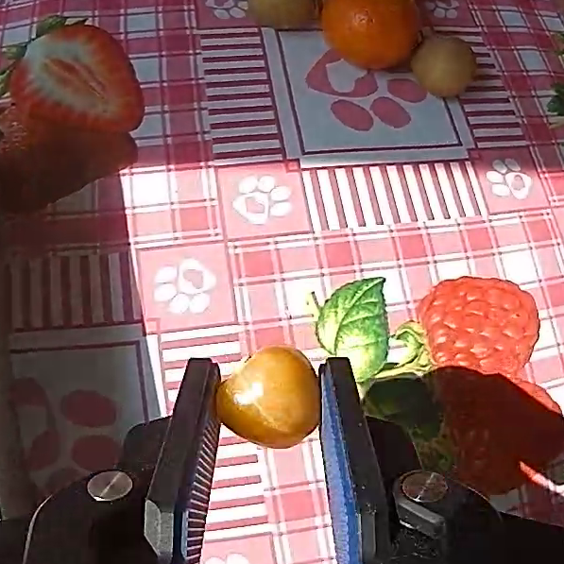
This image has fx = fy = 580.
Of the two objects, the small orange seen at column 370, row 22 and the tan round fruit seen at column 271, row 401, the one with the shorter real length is the tan round fruit.
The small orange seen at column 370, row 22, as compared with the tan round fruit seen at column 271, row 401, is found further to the right in the image.
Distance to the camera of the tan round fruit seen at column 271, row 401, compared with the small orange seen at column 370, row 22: closer.
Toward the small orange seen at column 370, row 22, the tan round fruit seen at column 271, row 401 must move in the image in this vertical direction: up.
